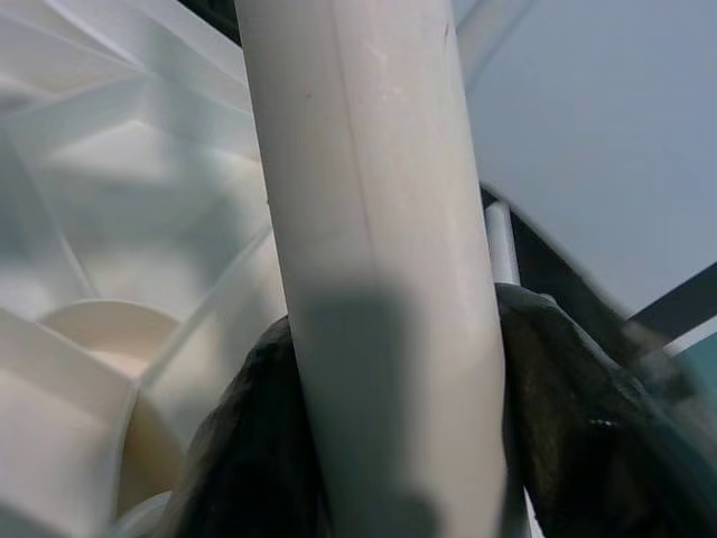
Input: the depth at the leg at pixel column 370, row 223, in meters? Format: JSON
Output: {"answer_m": 0.063}
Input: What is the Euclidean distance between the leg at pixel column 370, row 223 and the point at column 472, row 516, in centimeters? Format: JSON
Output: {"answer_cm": 4.5}
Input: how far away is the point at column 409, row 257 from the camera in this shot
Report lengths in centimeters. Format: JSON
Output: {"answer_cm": 6.3}
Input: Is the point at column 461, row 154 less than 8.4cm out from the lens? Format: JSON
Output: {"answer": true}
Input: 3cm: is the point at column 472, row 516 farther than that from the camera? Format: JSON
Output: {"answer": true}
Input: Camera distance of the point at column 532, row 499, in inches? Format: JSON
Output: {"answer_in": 2.6}
